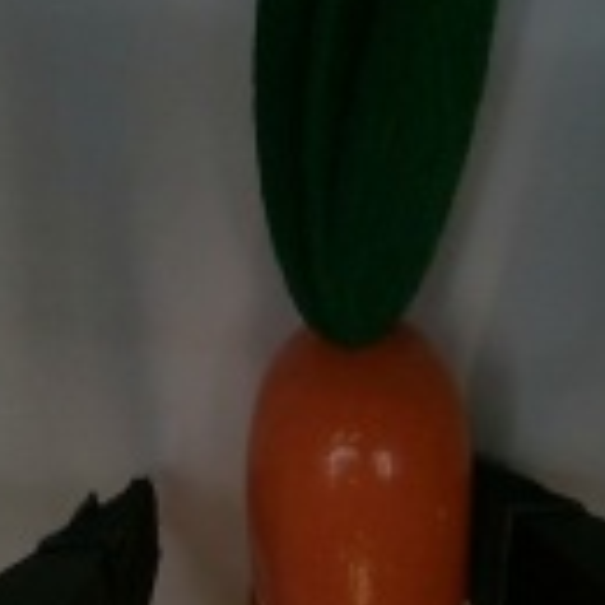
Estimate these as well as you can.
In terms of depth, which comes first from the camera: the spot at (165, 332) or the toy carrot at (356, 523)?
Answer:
The toy carrot at (356, 523).
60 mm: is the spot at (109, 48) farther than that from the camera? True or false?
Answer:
True.
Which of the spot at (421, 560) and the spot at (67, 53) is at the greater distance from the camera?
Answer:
The spot at (67, 53).
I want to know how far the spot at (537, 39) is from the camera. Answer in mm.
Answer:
Roughly 127 mm.
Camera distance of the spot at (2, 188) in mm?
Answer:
Roughly 148 mm.
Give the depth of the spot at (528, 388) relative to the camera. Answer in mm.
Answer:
Roughly 144 mm.
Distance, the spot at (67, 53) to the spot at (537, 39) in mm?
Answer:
Roughly 83 mm.
